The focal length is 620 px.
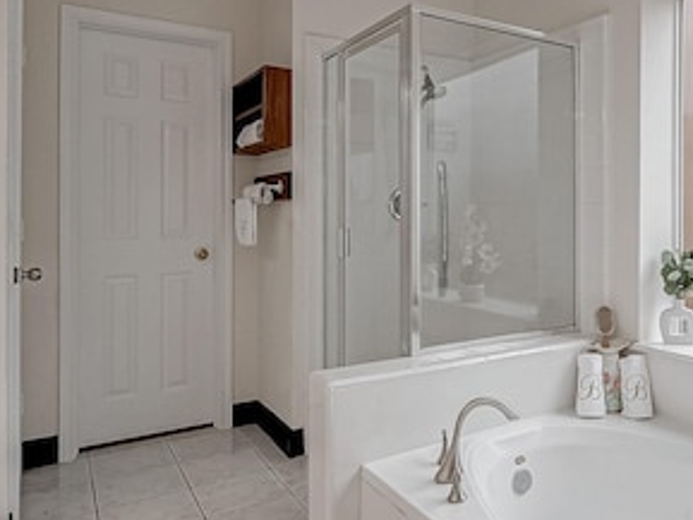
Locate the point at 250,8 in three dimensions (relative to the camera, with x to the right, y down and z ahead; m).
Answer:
(-0.46, -1.33, 3.38)

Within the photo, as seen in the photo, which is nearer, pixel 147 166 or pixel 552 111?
pixel 552 111

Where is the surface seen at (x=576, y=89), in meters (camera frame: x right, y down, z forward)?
(0.96, -0.72, 2.41)

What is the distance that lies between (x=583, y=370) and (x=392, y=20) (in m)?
1.45

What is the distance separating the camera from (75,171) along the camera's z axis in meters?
3.20

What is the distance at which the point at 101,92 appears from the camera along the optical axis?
3.26 metres

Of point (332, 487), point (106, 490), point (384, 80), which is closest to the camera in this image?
point (332, 487)

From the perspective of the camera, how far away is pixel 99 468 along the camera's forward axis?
10.3 feet

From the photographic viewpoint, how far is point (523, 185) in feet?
7.90

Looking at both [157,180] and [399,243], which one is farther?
[157,180]

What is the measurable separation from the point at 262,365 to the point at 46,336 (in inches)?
36.9

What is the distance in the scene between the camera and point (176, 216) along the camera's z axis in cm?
342

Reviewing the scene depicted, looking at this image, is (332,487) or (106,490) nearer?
(332,487)

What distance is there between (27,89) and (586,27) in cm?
242

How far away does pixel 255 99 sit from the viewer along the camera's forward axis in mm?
3137

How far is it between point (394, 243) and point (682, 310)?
1.11 m

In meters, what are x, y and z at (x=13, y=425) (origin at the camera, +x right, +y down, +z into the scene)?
(-1.07, 0.55, 2.54)

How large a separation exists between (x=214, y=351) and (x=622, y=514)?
2.24 m

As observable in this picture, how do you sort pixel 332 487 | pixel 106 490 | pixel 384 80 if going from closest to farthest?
pixel 332 487 → pixel 384 80 → pixel 106 490

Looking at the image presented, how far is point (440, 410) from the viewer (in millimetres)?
2076

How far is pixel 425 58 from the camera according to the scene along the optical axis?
219cm

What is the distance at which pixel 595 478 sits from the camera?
1.93 meters

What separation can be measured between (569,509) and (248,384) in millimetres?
1999
